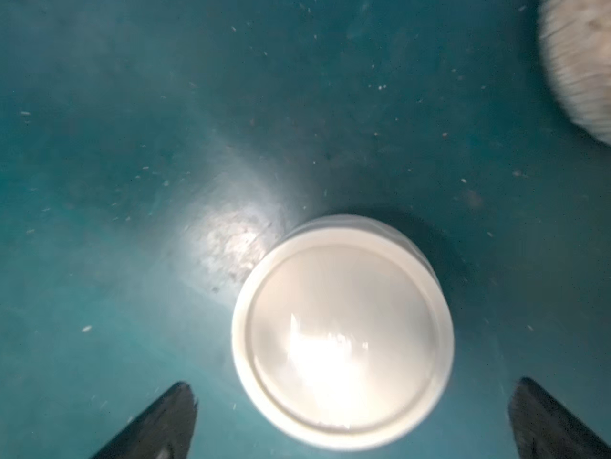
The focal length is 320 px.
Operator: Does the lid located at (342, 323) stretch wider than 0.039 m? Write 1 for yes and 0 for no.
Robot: 1
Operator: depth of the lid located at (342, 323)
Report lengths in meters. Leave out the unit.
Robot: 0.113
